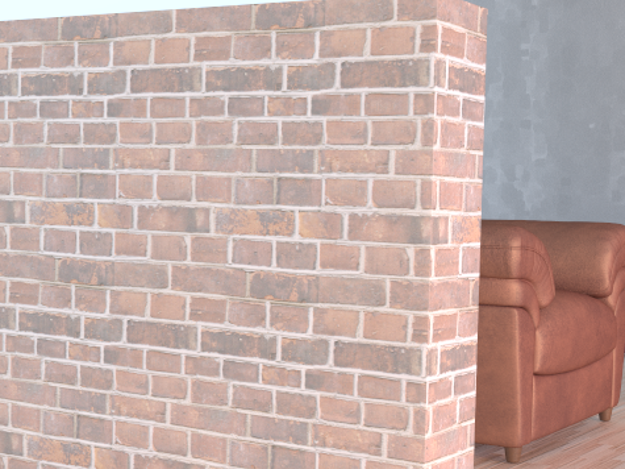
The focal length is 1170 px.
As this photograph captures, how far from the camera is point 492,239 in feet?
9.55

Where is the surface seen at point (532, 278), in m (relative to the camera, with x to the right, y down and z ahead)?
(0.57, 0.11, 2.98)

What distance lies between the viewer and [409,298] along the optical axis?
6.97ft

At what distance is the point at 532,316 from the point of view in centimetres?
300

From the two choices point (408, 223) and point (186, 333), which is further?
point (186, 333)

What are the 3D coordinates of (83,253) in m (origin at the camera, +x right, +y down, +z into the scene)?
(-0.49, 0.04, 2.59)

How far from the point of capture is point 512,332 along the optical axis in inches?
115

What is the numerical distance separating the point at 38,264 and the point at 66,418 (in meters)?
0.35

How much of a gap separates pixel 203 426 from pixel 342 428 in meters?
0.34

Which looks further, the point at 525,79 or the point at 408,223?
the point at 525,79

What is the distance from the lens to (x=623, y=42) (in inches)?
221

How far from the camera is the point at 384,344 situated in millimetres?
2156

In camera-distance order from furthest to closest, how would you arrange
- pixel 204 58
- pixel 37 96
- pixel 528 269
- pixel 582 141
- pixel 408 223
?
pixel 582 141 → pixel 528 269 → pixel 37 96 → pixel 204 58 → pixel 408 223

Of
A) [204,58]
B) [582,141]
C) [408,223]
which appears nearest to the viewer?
[408,223]

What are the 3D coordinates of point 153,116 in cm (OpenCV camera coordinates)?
(-33, -24, 247)

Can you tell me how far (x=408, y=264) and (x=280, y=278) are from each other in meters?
0.29

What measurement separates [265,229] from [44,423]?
752 millimetres

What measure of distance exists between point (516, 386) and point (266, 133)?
3.47 feet

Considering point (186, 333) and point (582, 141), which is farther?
point (582, 141)

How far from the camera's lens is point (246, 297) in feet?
7.67

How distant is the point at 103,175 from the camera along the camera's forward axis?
101 inches

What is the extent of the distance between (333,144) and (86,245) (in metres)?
0.67

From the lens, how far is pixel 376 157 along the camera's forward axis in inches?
85.0
